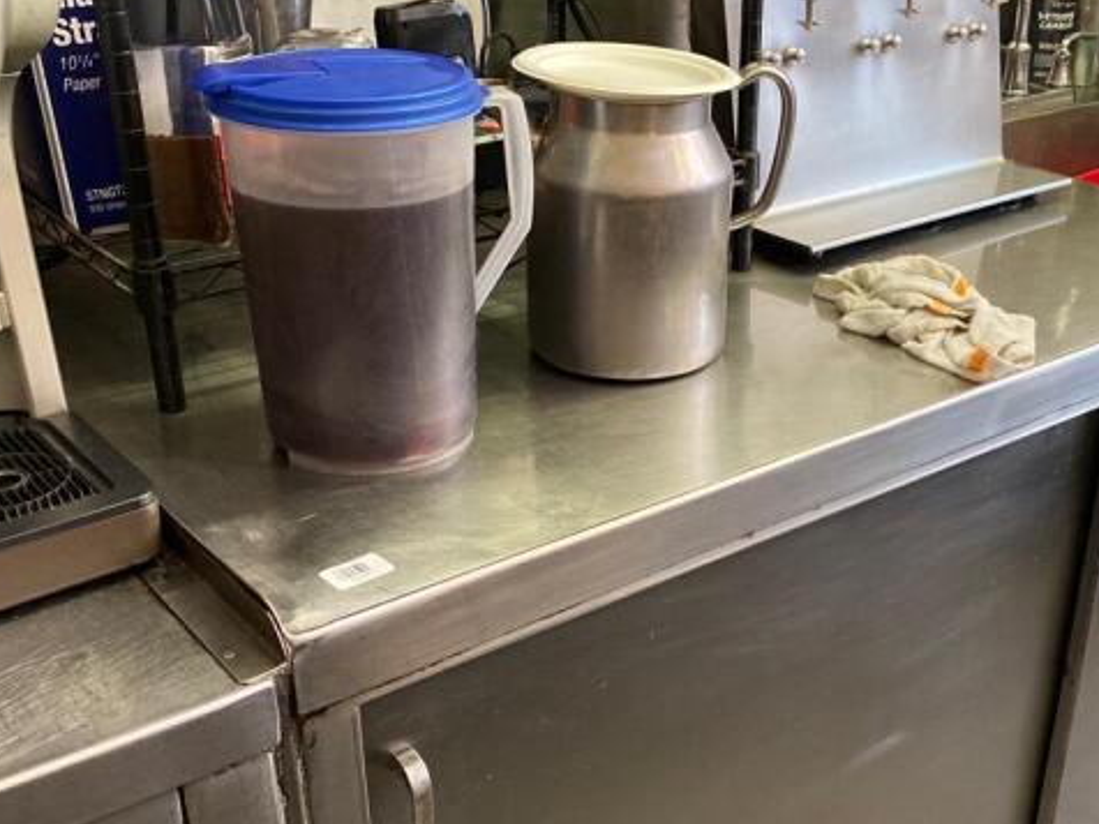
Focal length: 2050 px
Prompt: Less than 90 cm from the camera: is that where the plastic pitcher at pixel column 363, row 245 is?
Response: No.

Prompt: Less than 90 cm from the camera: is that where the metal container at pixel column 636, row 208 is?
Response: No.

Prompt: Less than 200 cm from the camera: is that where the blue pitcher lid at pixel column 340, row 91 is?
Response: Yes.

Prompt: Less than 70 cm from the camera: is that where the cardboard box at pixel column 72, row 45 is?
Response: No.

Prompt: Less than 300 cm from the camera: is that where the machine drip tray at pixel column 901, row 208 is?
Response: Yes.

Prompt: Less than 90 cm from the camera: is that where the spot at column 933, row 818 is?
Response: No.

